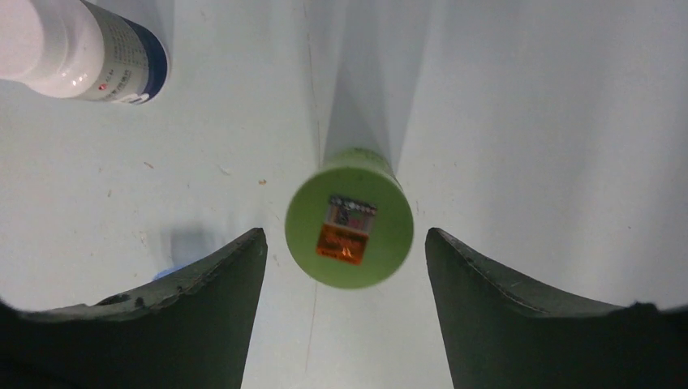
Q1. teleop check: sideways distance from claw to the orange label seen at (342, 243)? I need it in cm.
A1. Estimate: 0.1cm left.

Q2. Tell the distance of the fingers tips to the green round bottle seen at (350, 216). I need it in cm.
A2. approx 2.1cm

Q3. Quick one: depth of the orange label seen at (342, 243)? I need it in cm.
A3. 13.3cm, roughly.

